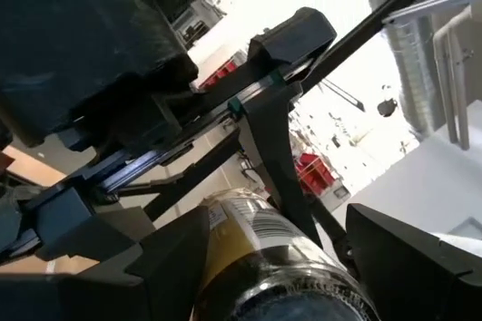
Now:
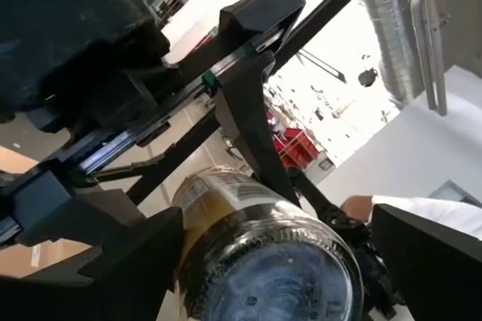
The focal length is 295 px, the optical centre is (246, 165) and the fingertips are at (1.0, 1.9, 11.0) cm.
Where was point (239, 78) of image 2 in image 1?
[265, 106]
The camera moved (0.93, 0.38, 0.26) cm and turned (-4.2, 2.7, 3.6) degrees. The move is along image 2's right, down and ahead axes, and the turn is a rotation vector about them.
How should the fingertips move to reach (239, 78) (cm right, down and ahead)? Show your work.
In image 1: (265, 106)
Lens distortion: small
Without the rotation = (265, 106) rotated by (4.2, -2.7, -3.6) degrees = (247, 83)
Disparity in x = 247 − 239 = 8 px, too small to triangulate
Depth ≈ 12.7 cm
Right of the camera = (x − centre x) × depth ÷ focal length = (239 − 246) × 12.7 ÷ 295 = -0.3 cm
Down from the camera = (y − centre y) × depth ÷ focal length = (78 − 165) × 12.7 ÷ 295 = -3.7 cm
Offset = (right, down, depth) − fingertips = (-0.3, -3.7, 12.7) − (1.0, 1.9, 11.0) = (-1.3, -5.6, 1.7) cm
Would closing now pinch that exact spot? no
